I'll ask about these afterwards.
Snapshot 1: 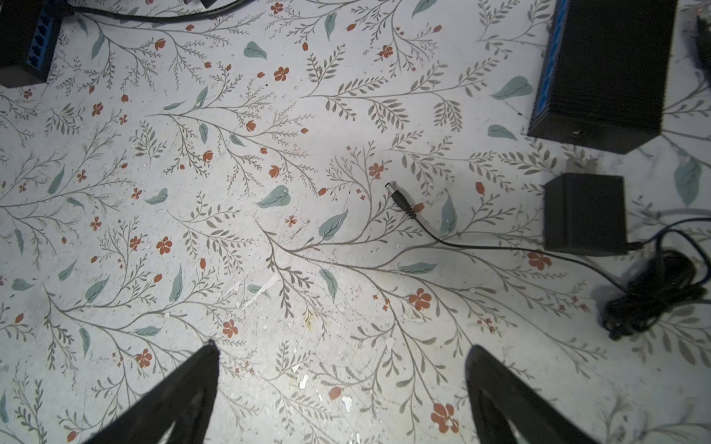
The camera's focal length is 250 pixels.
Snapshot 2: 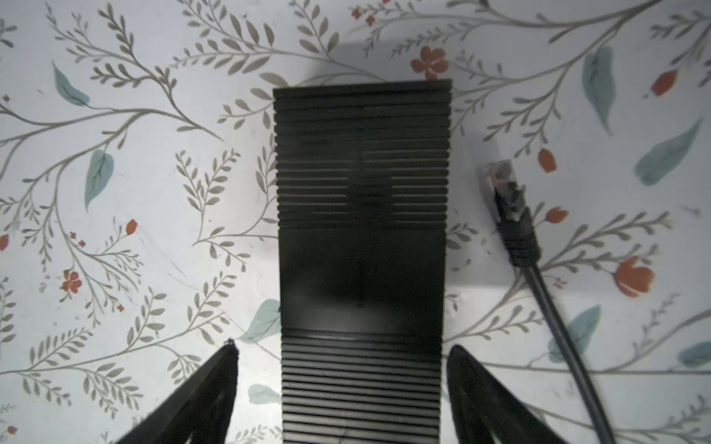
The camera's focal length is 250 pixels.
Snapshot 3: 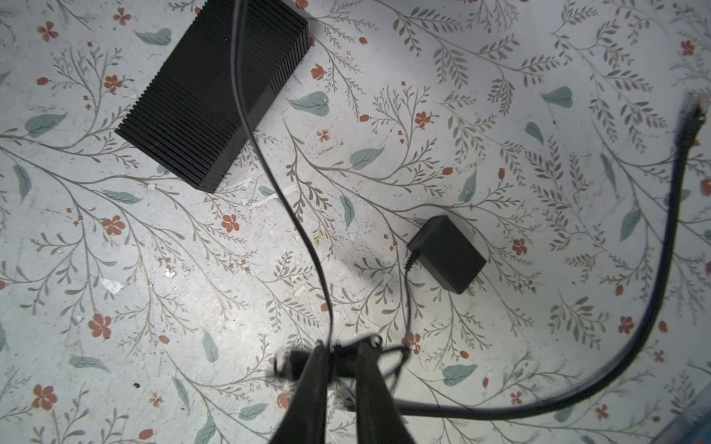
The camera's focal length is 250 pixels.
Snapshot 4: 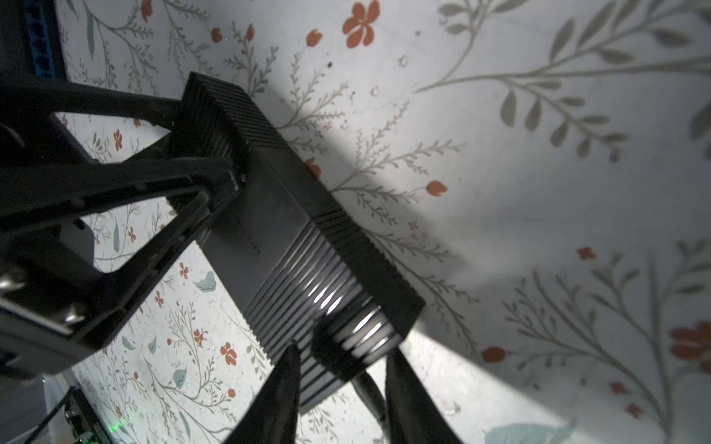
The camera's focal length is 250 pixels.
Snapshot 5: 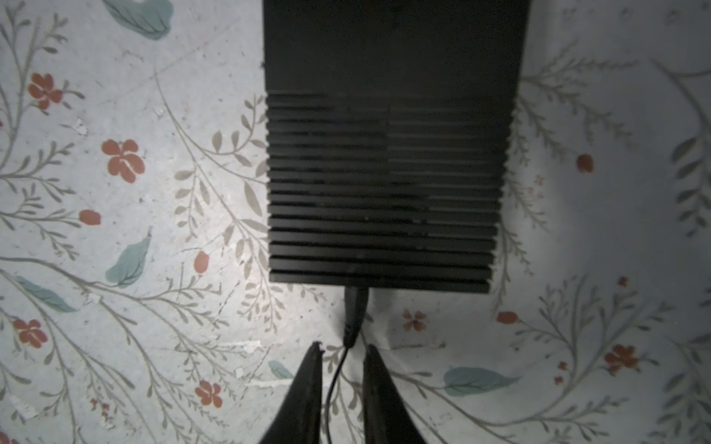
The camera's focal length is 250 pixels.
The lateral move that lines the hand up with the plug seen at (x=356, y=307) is 0.6 cm right.
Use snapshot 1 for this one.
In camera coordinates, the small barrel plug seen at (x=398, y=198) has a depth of 20.7 cm.
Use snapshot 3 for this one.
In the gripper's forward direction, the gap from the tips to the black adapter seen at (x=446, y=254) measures 9.7 cm.
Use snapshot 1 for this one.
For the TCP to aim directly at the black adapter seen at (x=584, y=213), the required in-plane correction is 16.1 cm right and 1.6 cm up.
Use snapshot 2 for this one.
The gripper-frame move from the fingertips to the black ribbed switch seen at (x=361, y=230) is 0.9 cm right, 3.9 cm up and 2.4 cm forward.
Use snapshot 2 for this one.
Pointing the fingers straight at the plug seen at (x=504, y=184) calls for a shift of 6.6 cm right and 5.3 cm up.
